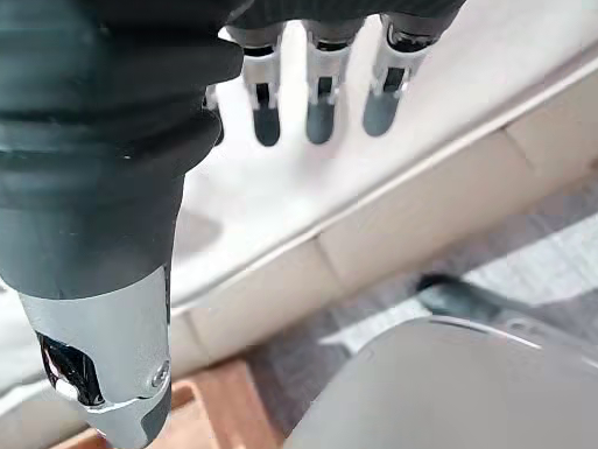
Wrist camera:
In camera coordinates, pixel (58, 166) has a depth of 46 millimetres.
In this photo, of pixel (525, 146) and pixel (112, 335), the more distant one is pixel (525, 146).
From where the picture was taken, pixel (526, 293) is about 624 millimetres away.
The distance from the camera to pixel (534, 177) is 375 millimetres.
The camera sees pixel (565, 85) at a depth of 348 millimetres.
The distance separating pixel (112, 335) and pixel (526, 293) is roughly 693 millimetres.
